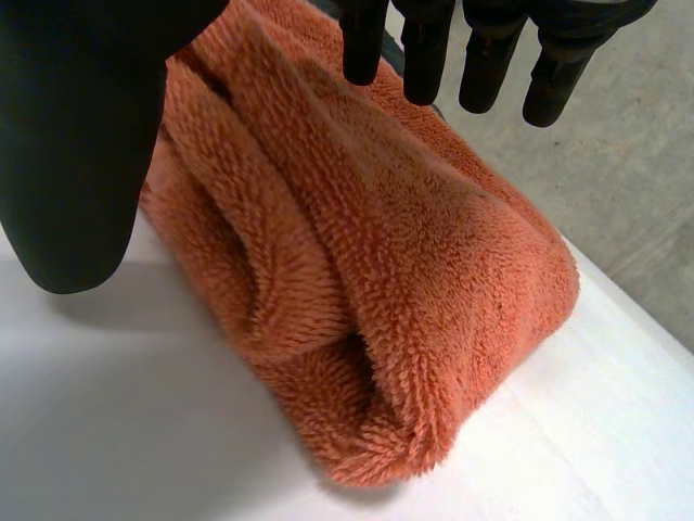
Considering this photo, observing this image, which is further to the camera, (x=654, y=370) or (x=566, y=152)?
(x=566, y=152)

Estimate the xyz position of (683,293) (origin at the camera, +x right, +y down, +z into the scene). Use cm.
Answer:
(46.6, 5.0, 57.8)

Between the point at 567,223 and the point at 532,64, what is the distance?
28.8cm

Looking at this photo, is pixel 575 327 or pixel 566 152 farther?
pixel 566 152

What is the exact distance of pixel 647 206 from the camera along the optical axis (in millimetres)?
613

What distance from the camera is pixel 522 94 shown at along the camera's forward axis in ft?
2.468

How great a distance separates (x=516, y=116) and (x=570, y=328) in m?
0.560

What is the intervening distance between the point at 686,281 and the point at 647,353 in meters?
0.266

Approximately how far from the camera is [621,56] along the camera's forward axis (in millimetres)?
648

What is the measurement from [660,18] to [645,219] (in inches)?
11.55

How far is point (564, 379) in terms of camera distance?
0.233 meters

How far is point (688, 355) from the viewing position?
0.533m

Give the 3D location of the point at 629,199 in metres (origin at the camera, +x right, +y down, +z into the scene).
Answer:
(0.426, -0.086, 0.630)

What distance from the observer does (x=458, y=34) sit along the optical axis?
849mm

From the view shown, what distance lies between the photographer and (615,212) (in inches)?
25.23

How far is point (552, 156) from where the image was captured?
0.710m

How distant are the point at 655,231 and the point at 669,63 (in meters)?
0.242

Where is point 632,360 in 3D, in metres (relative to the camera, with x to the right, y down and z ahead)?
(0.230, 0.083, 0.337)

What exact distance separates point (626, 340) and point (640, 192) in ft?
1.146

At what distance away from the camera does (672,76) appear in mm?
603

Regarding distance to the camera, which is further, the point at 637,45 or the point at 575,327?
the point at 637,45
